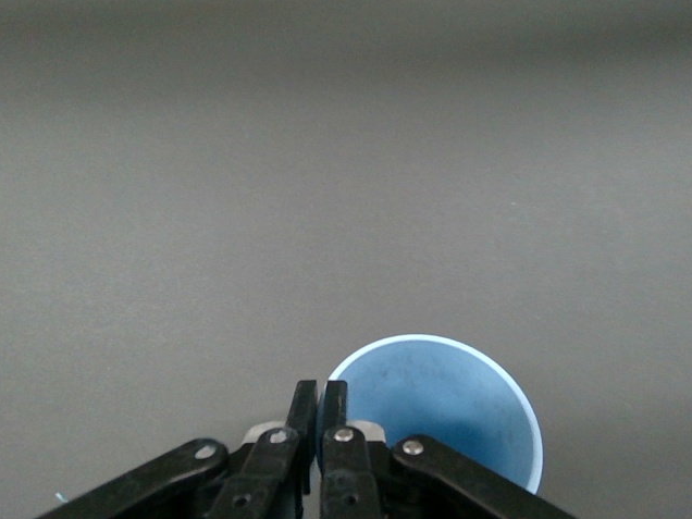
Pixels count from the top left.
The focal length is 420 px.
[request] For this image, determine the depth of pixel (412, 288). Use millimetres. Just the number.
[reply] 304
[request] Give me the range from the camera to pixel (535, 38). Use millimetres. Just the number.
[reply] 361
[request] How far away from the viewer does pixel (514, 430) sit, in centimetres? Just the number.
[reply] 16.2
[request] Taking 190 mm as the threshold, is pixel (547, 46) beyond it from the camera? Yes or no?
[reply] yes
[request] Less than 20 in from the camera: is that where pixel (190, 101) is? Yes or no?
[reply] yes
